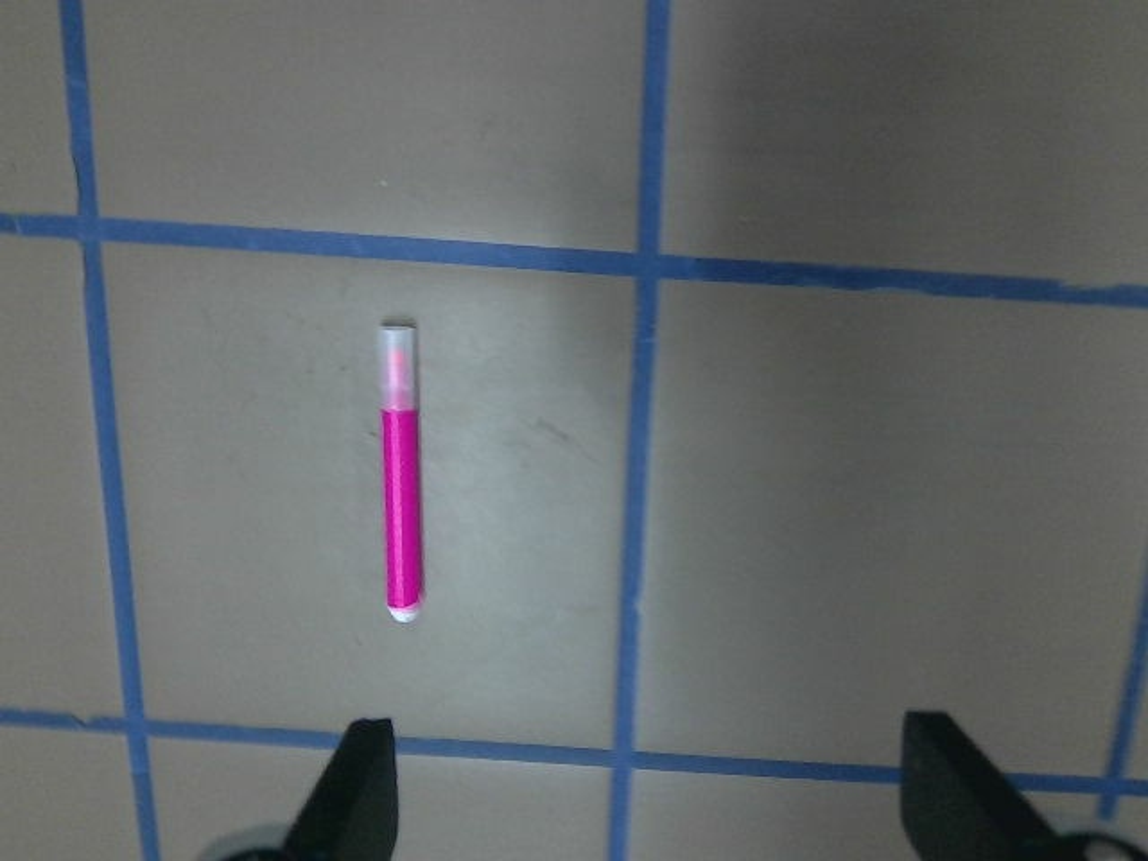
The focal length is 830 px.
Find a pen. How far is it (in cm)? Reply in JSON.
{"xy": [397, 339], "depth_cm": 36.5}
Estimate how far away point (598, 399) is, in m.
0.372
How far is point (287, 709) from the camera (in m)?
0.417
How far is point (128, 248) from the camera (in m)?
0.363
